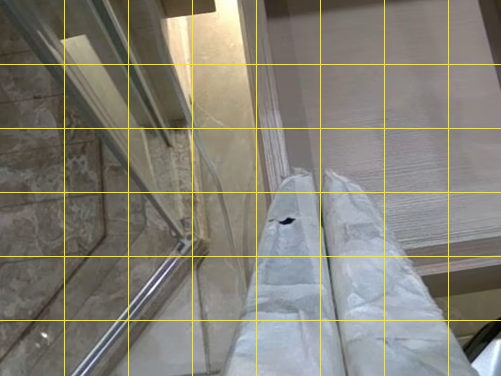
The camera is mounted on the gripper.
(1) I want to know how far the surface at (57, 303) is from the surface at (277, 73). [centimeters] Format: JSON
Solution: {"result_cm": 42.7}
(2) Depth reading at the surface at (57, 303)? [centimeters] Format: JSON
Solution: {"result_cm": 77.4}
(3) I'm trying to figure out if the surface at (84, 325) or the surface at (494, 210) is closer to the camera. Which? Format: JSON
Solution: {"result": "surface at (494, 210)"}
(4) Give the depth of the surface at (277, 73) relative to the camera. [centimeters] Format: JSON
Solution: {"result_cm": 60.6}
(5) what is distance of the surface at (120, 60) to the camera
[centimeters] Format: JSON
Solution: {"result_cm": 59.8}
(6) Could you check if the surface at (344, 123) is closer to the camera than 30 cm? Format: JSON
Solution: {"result": false}
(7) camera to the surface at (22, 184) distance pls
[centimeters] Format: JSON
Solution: {"result_cm": 83.3}
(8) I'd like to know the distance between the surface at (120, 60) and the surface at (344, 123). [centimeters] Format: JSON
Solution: {"result_cm": 23.4}
